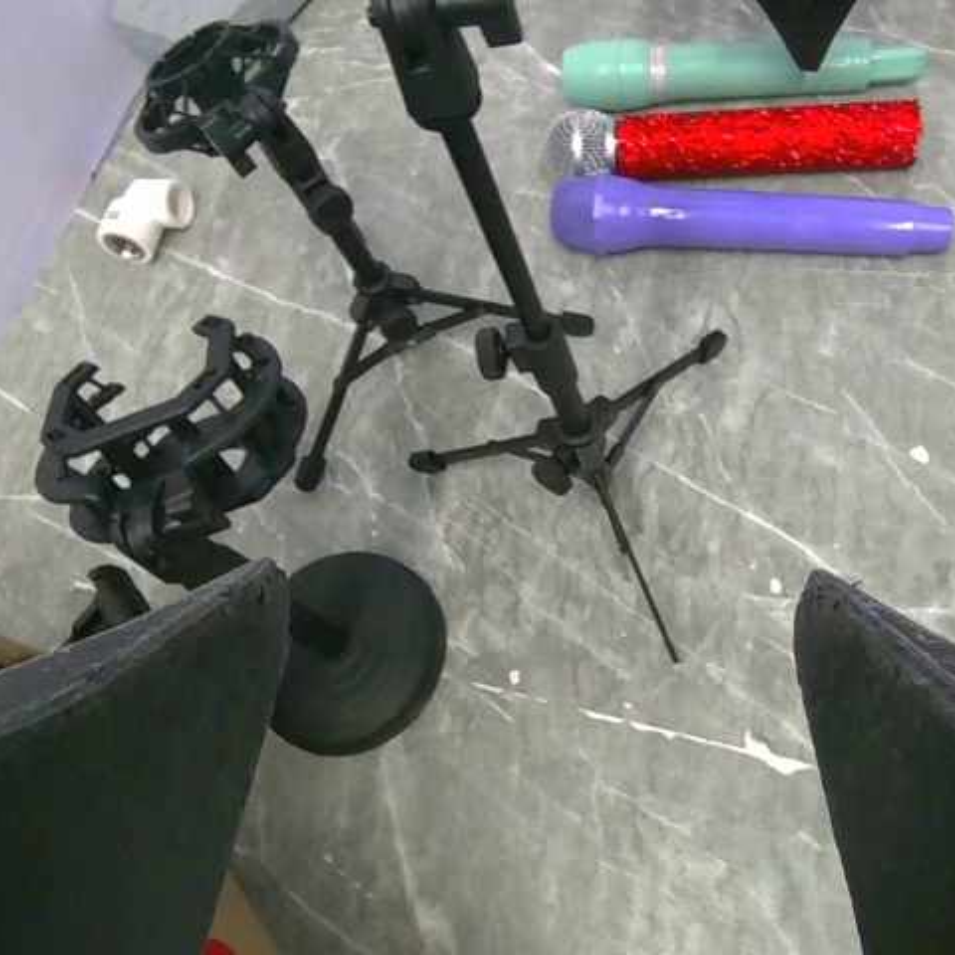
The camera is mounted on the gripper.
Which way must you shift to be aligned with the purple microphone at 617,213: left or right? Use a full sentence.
In this image, the purple microphone sits on the gripper's right.
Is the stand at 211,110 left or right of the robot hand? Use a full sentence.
To center on the stand at 211,110, the arm must translate left.
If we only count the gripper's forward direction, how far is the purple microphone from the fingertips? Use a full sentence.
The along-axis distance from the fingertips to the purple microphone works out to 36.8 centimeters.
